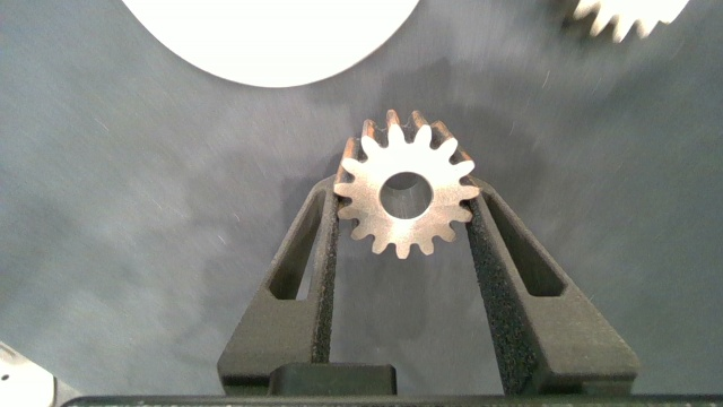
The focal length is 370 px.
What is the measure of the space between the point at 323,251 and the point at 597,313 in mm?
57

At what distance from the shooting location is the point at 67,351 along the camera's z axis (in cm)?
22.0

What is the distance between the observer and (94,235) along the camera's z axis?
190 millimetres

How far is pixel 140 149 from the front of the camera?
0.563ft

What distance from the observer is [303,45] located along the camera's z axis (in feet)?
0.47

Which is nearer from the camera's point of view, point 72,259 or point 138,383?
point 72,259

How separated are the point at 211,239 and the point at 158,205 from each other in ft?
0.10

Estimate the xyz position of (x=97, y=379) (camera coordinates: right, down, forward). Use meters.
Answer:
(-0.168, 0.109, 0.227)

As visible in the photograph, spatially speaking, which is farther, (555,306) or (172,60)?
(172,60)

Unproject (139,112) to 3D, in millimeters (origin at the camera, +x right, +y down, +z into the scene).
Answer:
(-103, -42, 165)

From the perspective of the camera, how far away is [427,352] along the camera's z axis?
19.9cm

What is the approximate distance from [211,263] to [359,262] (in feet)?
0.25

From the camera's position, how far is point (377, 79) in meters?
0.15

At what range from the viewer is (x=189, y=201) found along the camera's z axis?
179mm

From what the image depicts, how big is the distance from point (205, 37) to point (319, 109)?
5.3cm

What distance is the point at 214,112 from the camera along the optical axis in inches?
6.39

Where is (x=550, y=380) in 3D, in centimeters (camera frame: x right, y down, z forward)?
(3.2, 3.0, 6.2)

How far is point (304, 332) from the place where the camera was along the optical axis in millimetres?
68

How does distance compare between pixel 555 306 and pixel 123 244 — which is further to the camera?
pixel 123 244

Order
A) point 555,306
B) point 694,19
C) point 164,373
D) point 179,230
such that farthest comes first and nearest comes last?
point 164,373
point 179,230
point 694,19
point 555,306

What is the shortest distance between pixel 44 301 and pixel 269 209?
15.0 centimetres

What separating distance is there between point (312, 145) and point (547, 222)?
11.3 cm

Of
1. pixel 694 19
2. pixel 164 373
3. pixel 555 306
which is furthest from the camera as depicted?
pixel 164 373
